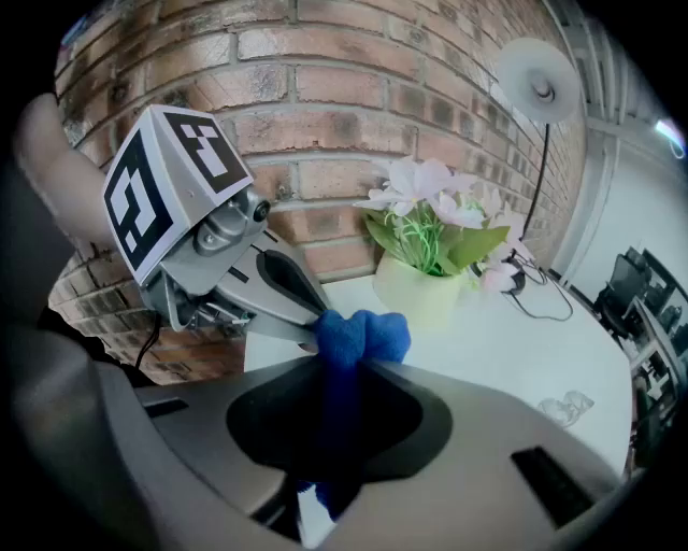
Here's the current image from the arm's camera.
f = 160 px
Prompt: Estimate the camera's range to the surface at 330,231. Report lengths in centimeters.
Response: Roughly 23.3 cm.

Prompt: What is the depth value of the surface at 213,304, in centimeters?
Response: Approximately 9.3 cm.

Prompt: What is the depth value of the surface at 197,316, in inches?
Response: Maybe 4.1 in.

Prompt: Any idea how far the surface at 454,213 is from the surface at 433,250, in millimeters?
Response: Best guess: 46 mm.

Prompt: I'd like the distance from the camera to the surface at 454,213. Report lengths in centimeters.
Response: Approximately 14.6 cm.

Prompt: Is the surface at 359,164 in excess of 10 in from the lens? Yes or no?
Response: no

